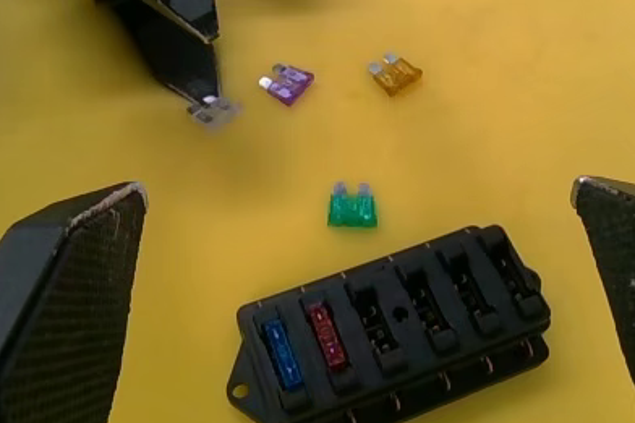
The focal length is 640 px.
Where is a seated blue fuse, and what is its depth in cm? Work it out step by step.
Position in the image: (281, 352)
Edges: (270, 321), (294, 389)
Apparent span = √((294 − 270)² + (389 − 321)²) = 72 px
Physical span ≈ 2.3 cm
Distance = focal length × physical span / apparent span = 640 × 2.3 / 72 = 20.4 cm
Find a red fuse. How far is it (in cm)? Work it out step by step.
Position in the image: (321, 318)
Edges: (314, 303), (339, 368)
Apparent span = √((339 − 314)² + (368 − 303)²) = 70 px
Physical span ≈ 2.3 cm
Distance = focal length × physical span / apparent span = 640 × 2.3 / 70 = 21.0 cm
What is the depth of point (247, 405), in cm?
20.7
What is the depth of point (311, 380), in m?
0.201
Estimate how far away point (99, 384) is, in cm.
8.1
